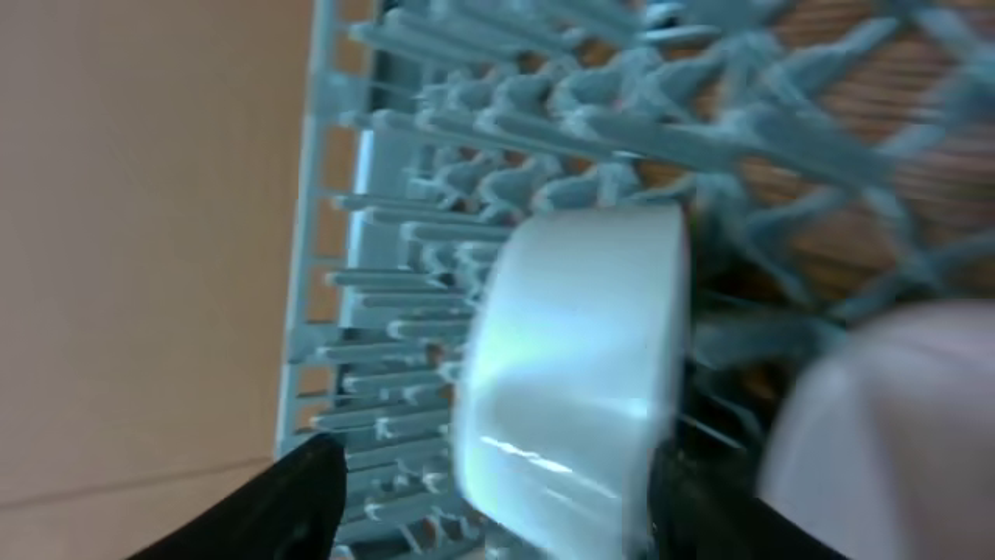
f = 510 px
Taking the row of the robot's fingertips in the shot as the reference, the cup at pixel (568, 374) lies above it.
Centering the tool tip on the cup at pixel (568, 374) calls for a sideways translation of 1.7 cm right.
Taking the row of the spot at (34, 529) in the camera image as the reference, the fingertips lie above it.
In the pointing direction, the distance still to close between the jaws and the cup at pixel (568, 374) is 2.8 cm.
